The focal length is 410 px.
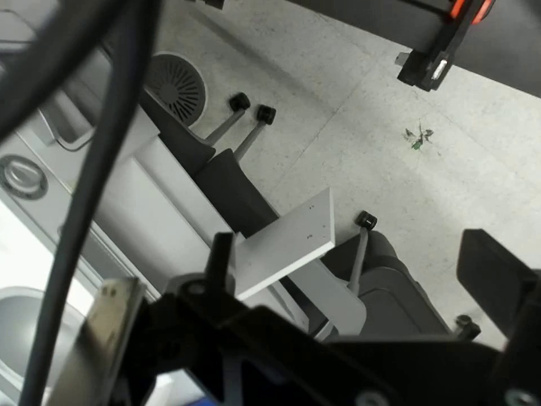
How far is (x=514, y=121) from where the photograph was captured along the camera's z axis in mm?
1156

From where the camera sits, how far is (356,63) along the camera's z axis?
3.803 feet

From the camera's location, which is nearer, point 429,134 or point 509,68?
point 509,68

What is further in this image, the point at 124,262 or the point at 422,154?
the point at 422,154

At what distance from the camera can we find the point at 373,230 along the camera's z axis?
4.422 ft

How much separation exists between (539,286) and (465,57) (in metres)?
0.37

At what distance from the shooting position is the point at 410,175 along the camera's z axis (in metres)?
1.26

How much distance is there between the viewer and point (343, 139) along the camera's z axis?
4.098 feet

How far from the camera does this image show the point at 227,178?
0.85 m

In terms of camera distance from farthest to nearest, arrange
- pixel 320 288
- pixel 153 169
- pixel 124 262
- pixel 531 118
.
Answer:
pixel 531 118
pixel 153 169
pixel 320 288
pixel 124 262

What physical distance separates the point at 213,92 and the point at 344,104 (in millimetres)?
393

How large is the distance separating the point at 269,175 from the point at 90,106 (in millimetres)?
754

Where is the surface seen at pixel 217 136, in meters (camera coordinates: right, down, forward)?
(-0.123, -0.157, 0.971)

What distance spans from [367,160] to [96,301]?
121.8 cm

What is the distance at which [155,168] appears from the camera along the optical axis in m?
0.77

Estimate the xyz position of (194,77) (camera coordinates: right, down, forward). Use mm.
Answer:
(-226, -372, 1231)

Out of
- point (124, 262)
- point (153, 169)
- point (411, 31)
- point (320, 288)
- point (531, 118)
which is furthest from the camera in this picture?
point (531, 118)

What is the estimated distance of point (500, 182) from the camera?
4.040 feet

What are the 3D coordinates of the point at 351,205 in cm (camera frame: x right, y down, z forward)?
(26.3, 0.8, 133.1)

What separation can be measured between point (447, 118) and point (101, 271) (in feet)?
3.42

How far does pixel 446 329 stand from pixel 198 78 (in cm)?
99.9

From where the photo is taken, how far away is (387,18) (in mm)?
419

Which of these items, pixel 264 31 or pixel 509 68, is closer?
pixel 509 68
